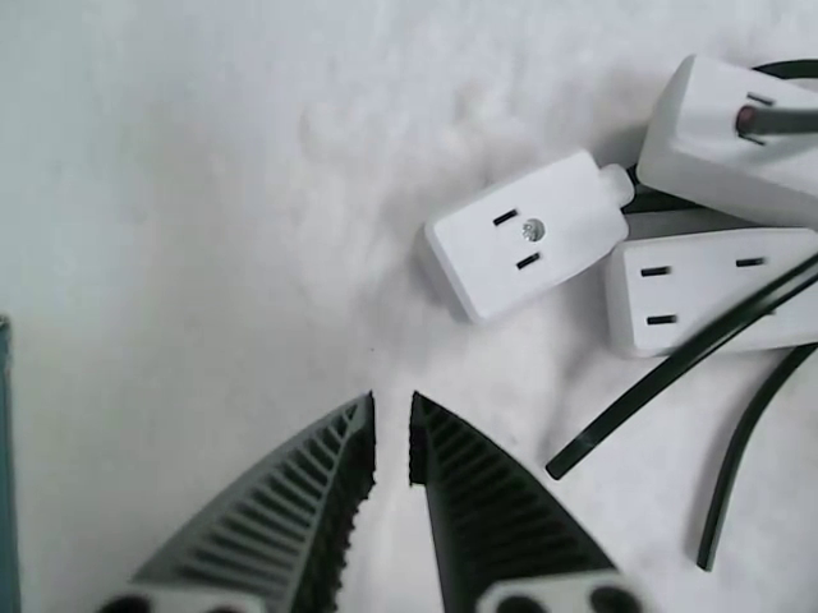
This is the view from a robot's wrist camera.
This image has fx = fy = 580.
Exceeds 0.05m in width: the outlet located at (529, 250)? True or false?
False
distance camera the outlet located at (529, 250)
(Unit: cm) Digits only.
12.4
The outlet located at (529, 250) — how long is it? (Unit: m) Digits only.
0.044
